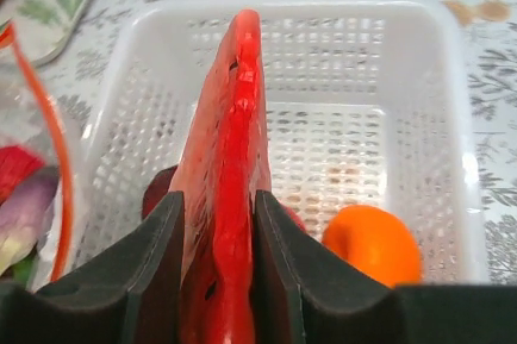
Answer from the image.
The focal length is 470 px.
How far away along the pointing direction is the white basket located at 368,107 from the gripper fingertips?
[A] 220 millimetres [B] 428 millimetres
[A]
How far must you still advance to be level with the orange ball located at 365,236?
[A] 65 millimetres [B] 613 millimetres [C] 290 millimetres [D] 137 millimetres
[A]
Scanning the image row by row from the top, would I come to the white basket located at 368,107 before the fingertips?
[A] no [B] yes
[B]
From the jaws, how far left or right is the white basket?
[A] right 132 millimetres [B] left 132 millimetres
[A]
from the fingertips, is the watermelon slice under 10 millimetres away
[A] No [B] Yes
[A]
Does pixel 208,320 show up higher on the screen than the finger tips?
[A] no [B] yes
[A]
